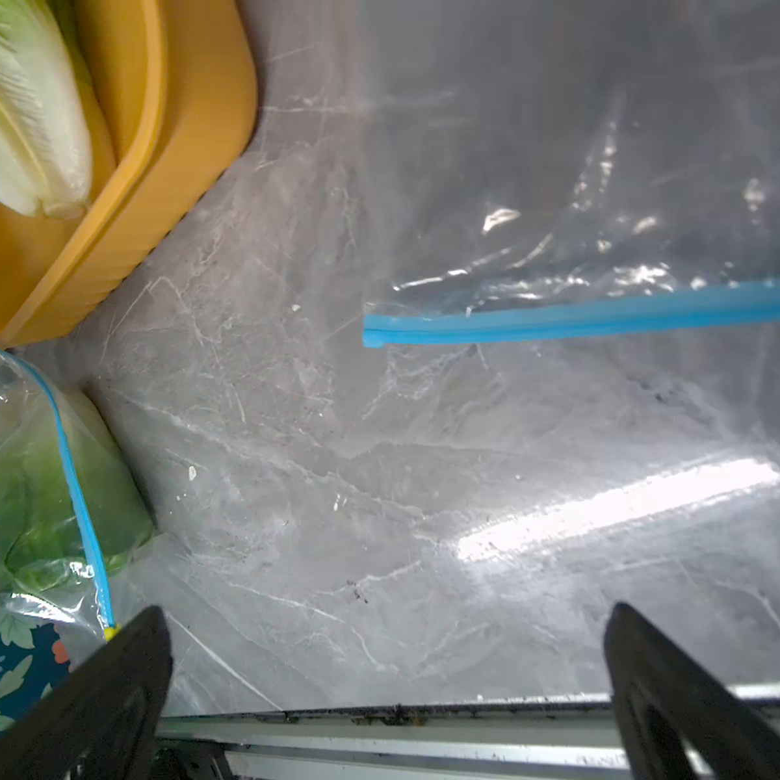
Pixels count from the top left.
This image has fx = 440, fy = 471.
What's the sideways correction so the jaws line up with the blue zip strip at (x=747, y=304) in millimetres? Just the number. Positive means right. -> +122
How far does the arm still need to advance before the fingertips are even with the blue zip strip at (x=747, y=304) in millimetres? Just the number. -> 79
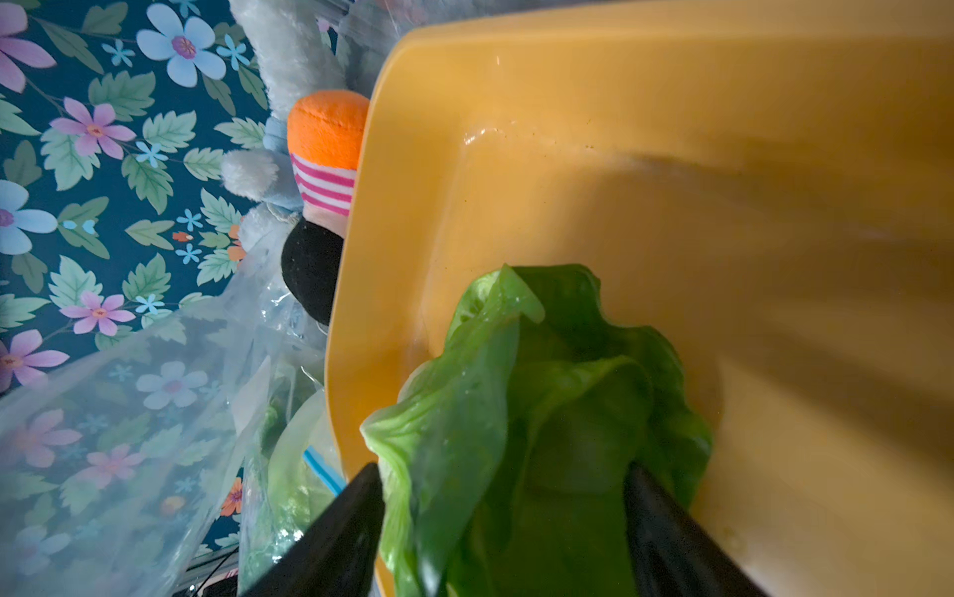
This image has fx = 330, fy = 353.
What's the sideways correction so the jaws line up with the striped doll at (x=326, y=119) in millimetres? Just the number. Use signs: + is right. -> -109
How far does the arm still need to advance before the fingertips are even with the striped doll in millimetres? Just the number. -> 174
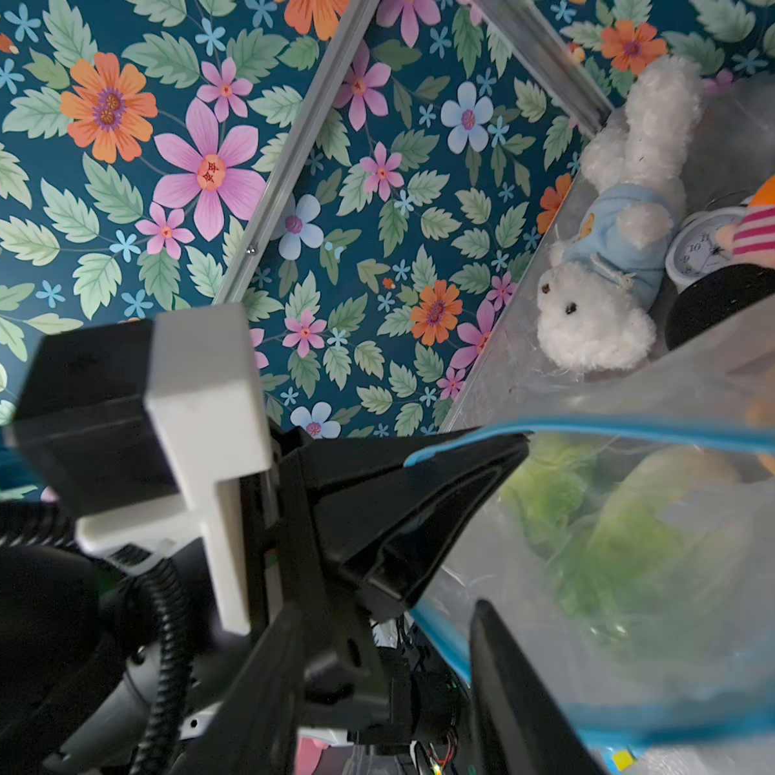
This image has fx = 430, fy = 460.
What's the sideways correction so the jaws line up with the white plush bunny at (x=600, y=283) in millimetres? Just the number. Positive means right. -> +227
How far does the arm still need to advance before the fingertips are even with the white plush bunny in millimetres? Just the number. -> 375
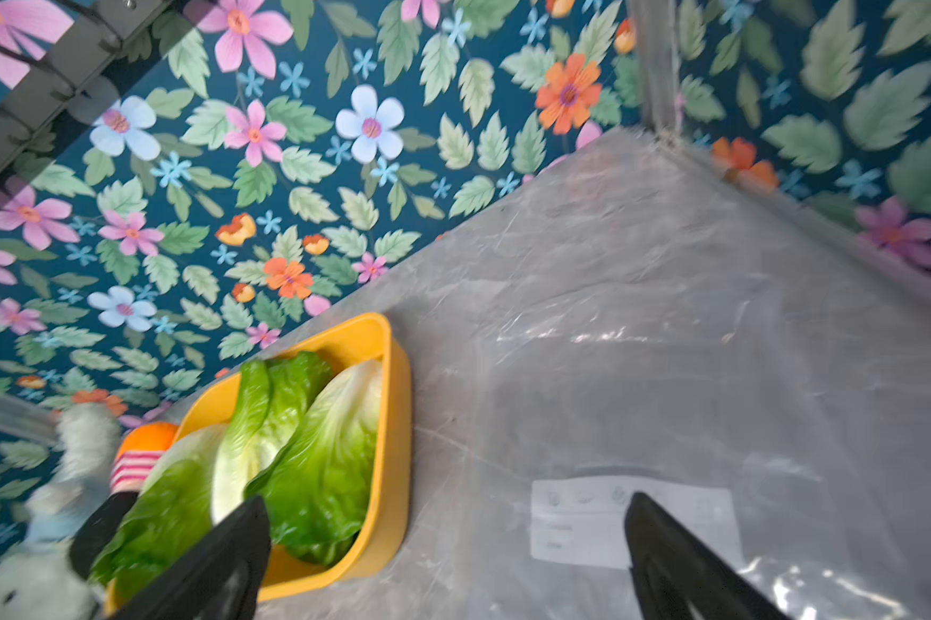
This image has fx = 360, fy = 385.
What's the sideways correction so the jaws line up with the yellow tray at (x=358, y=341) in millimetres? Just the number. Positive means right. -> -96
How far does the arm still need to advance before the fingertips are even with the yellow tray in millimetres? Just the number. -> 301
